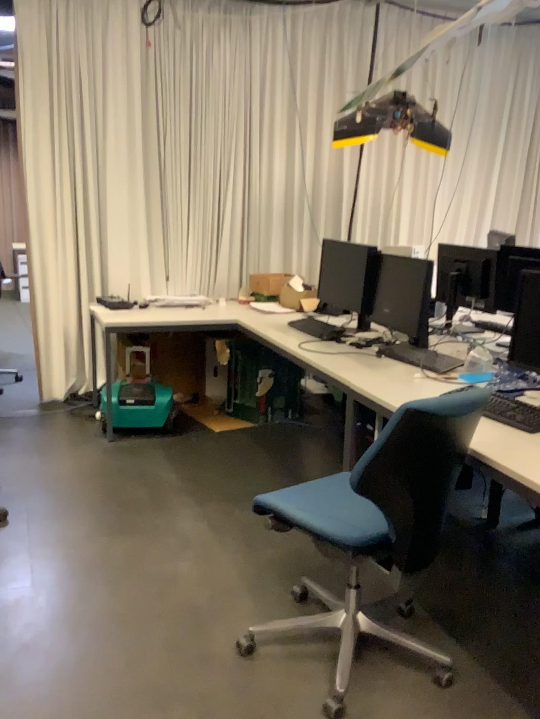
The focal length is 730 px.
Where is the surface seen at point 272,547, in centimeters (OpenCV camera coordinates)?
(1, 81, 312)

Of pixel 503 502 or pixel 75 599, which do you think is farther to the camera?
pixel 503 502

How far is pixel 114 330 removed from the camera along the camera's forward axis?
4719mm

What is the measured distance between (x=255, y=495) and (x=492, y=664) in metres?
1.06

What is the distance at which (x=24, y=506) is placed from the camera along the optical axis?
3385 millimetres

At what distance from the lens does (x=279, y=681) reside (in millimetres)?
2223

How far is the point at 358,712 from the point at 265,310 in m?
2.98

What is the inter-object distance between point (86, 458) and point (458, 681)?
2461 mm

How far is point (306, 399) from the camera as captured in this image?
4.76 meters

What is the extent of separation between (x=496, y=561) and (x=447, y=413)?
1.37m

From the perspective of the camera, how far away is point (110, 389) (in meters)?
4.55

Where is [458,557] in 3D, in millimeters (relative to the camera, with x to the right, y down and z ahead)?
(791, 834, 3044)

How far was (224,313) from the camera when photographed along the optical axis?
4.55 m

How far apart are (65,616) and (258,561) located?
0.82m

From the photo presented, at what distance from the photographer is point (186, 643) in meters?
2.39

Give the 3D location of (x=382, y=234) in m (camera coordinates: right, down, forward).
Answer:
(0.77, -0.86, 5.03)

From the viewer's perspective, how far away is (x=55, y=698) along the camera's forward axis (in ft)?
6.92

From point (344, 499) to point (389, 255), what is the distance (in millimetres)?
1732

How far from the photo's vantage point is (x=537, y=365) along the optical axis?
106 inches
